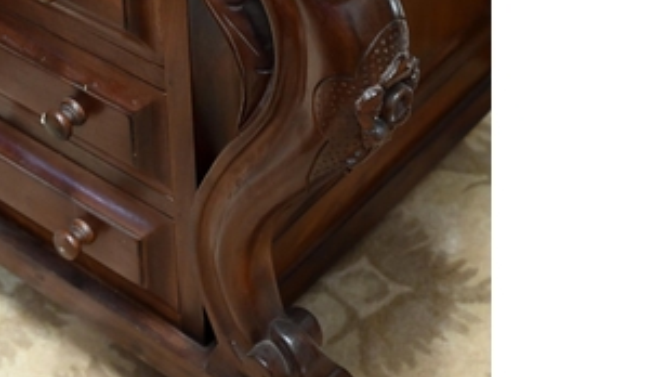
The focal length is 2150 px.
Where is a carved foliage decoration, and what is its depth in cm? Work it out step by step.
Pixel: (364, 105)
Edges: (312, 187), (405, 22)
Apparent size = sqrt((405 - 312)**2 + (187 - 22)**2) = 189 px
Actual size ~ 13.2 cm
Depth = focal length * actual size / apparent size = 2150 * 13.2 / 189 = 150.2 cm
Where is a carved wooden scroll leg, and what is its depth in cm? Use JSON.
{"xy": [286, 72], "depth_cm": 153.2}
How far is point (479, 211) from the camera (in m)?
2.020
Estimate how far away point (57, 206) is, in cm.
181.6
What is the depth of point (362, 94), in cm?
149.8
